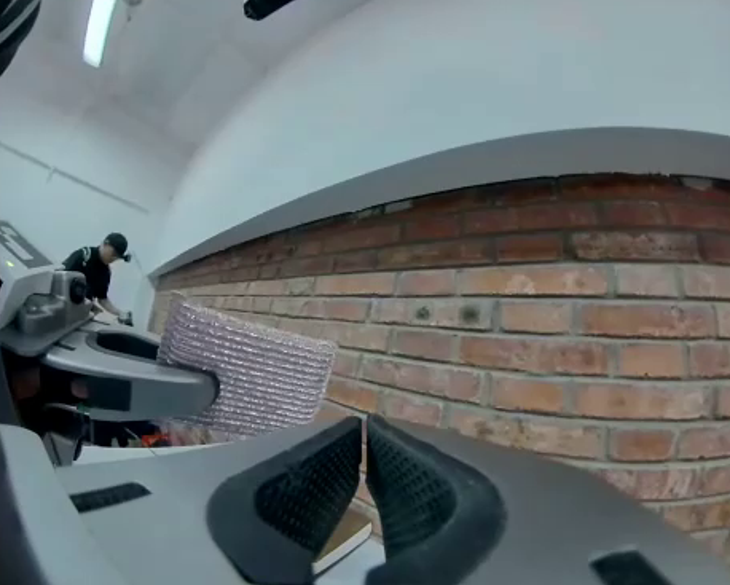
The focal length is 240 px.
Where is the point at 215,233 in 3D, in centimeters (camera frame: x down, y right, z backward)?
(-23.9, -60.0, -86.7)

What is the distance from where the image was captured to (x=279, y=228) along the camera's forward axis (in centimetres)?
73.2

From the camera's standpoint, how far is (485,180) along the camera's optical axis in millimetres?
382

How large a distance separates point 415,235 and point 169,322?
1.499 ft

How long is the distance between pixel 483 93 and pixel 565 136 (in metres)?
0.17

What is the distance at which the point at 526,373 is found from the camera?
30.8 cm

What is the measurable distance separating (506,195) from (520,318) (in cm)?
23.5

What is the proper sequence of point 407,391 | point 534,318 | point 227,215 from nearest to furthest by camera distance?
point 534,318, point 407,391, point 227,215

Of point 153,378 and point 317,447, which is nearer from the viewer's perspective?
point 317,447

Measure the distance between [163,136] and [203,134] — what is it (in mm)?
609

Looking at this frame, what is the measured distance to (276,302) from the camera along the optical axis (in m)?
0.71

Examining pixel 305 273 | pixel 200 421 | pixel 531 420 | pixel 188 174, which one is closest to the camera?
pixel 200 421

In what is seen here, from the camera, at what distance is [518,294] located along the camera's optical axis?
349 mm

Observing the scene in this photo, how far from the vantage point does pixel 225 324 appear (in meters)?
0.14

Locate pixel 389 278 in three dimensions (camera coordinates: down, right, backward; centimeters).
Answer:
(-3.0, 5.2, -50.3)

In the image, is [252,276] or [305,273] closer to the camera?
[305,273]

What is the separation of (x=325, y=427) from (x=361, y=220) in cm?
56.6

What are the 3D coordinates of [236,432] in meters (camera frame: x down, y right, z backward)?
(0.102, -0.093, -0.148)

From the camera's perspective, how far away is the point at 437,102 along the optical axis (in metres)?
0.38

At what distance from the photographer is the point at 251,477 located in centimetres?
5.0

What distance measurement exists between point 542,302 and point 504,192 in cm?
22.3

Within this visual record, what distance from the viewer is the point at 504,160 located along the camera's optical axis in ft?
1.06

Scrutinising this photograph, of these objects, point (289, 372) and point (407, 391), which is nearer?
point (289, 372)
